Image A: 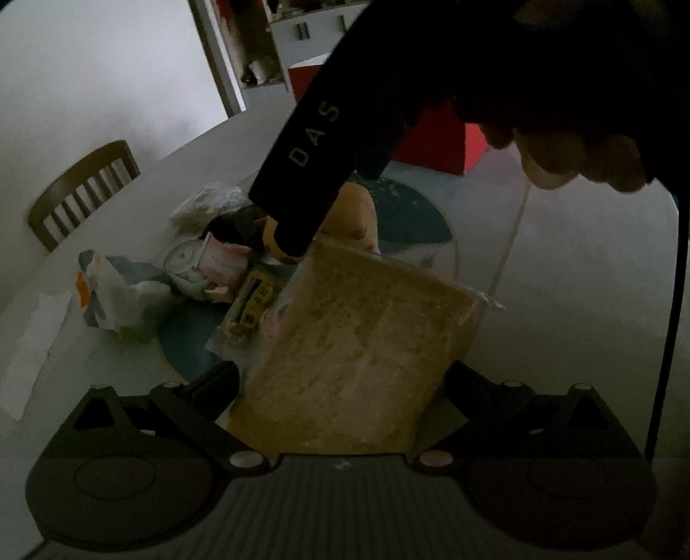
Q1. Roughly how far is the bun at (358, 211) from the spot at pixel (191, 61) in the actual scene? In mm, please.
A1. 1356 millimeters

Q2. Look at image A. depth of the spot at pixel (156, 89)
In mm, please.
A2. 924 millimeters

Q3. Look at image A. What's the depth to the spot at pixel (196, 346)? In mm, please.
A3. 198 millimeters

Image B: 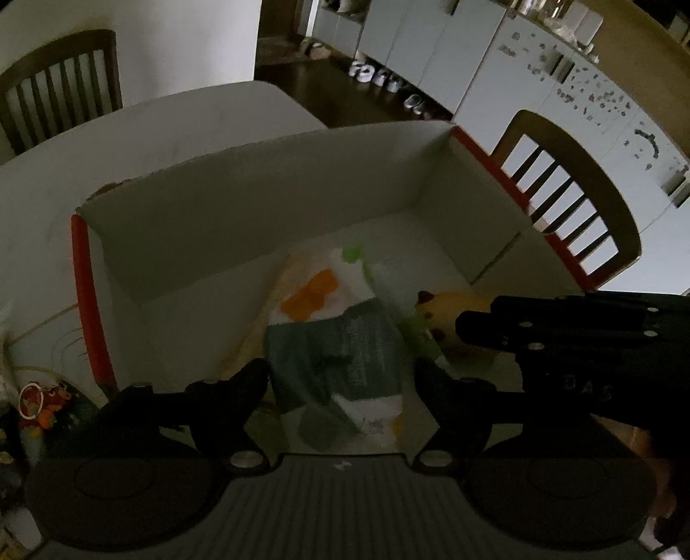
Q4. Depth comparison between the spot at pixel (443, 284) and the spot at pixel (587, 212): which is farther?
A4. The spot at pixel (587, 212)

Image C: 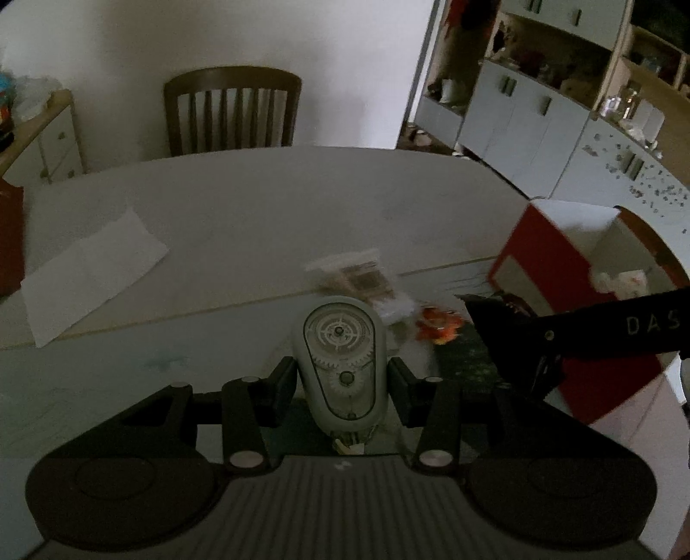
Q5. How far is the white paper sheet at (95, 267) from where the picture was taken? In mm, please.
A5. 257 millimeters

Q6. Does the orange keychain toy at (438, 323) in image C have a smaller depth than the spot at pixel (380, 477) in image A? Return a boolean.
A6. False

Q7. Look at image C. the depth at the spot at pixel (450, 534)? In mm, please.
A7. 38 millimeters

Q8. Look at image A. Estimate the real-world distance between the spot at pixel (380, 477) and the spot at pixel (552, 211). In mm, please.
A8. 256 millimeters

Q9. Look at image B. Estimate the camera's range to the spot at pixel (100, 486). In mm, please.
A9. 39 millimeters

